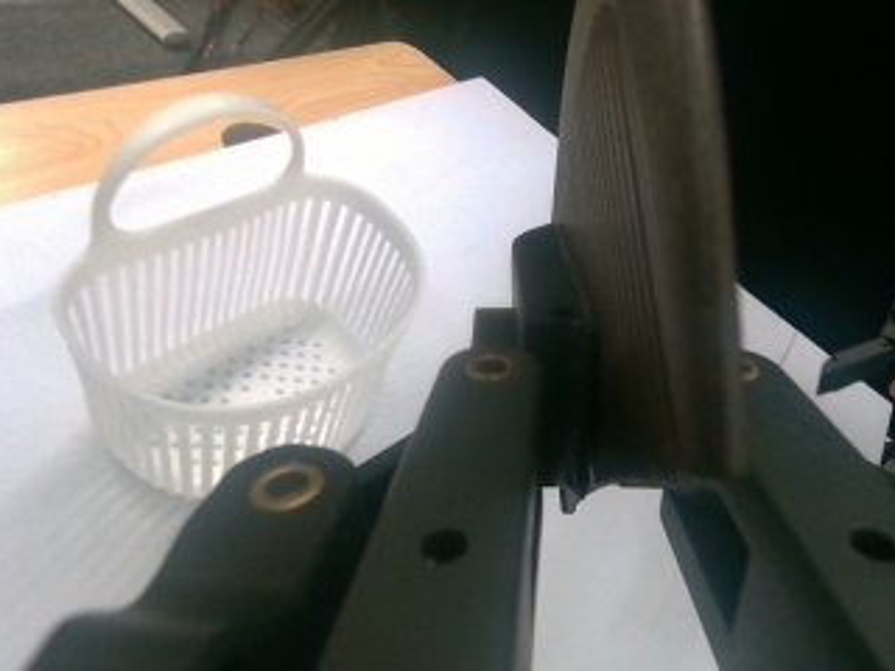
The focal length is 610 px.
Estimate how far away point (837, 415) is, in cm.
49.6
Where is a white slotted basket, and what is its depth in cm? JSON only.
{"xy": [233, 311], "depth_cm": 30.3}
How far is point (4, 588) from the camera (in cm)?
21.8
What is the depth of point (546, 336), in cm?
9.0
